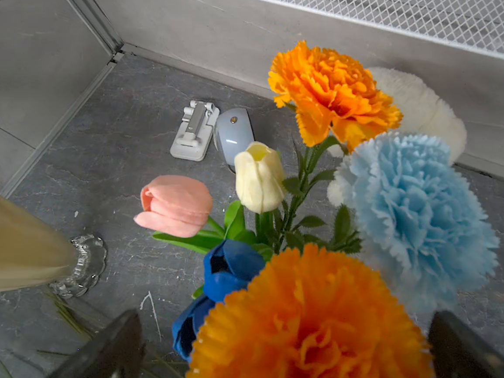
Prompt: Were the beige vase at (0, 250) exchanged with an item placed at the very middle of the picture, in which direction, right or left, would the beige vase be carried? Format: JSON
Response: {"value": "right"}

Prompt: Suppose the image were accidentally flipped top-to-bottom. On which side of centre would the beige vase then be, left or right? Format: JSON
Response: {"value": "left"}

